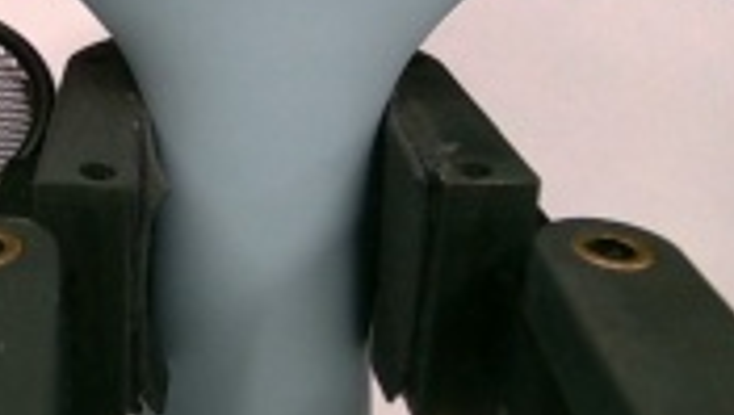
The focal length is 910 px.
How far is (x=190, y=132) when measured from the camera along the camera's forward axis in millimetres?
88

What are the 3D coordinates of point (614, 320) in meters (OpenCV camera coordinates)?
(0.017, 0.008, 0.072)

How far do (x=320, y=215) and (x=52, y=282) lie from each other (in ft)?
0.11

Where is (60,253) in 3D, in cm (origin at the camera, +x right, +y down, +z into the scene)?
(-2.6, 0.4, 7.5)

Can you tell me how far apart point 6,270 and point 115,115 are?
0.076 ft

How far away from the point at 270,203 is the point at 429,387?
0.90 inches

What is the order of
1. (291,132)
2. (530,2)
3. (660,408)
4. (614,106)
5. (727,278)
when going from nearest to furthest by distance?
(660,408), (291,132), (727,278), (614,106), (530,2)

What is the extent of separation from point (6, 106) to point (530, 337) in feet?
0.55

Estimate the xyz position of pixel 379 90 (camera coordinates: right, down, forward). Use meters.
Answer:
(0.001, -0.012, 0.092)

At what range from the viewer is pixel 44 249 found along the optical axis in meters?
0.07

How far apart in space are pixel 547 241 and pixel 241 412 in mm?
38

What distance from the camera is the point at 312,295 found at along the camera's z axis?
0.318 ft

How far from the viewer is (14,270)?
6.7 centimetres

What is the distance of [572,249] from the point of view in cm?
8.0

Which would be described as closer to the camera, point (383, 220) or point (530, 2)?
point (383, 220)

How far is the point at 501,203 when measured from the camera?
3.29 inches

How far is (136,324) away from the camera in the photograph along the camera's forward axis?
0.08 meters

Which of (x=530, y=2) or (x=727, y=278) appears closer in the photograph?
(x=727, y=278)

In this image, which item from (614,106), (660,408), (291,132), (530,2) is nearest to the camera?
(660,408)

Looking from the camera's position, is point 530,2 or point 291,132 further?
point 530,2

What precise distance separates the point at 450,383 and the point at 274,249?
21mm

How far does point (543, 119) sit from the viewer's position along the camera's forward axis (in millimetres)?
392

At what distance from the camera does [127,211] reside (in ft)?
0.25
